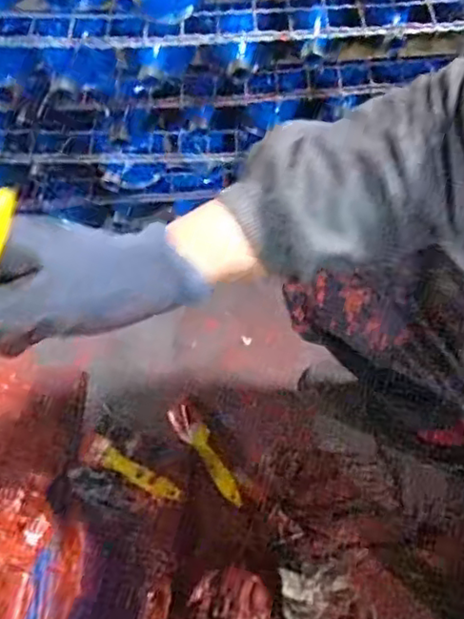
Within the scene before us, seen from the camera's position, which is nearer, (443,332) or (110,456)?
(443,332)

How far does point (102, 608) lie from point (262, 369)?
36.9cm

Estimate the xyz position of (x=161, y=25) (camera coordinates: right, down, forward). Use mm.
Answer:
(-69, -280, 601)

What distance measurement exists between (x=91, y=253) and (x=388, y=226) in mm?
175

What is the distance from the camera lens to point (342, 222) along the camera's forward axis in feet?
1.225

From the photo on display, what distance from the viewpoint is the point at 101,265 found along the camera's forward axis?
34.8 cm

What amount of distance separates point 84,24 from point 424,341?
0.456m

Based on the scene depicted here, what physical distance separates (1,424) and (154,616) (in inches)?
12.22

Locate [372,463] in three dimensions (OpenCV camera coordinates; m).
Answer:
(0.184, 0.196, 0.825)

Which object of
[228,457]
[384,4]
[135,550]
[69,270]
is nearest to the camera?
[69,270]

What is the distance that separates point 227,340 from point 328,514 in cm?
29.9

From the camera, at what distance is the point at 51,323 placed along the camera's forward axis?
1.088 ft

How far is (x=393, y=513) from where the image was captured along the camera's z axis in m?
0.801

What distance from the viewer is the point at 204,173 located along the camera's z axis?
2.842ft

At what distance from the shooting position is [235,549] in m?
0.788

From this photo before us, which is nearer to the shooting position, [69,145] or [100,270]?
[100,270]

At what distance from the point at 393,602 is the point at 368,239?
551 mm

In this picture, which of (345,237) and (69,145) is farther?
(69,145)

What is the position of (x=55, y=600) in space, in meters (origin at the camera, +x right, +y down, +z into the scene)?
(-0.142, 0.237, 0.576)

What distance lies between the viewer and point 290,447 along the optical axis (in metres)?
0.837

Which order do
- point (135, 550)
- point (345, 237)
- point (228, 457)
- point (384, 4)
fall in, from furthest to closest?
point (228, 457), point (135, 550), point (384, 4), point (345, 237)

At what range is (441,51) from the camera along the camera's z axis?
700mm

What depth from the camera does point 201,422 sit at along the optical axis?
2.879ft
